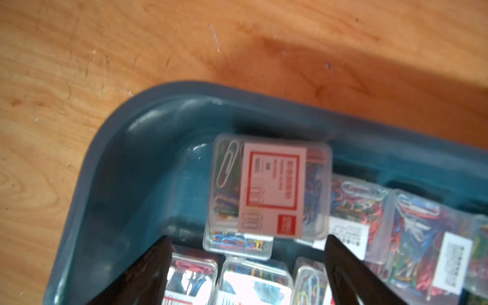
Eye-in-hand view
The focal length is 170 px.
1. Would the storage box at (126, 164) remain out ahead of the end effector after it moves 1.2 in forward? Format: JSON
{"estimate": false}
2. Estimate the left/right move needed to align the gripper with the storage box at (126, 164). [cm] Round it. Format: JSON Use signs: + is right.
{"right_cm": -6}
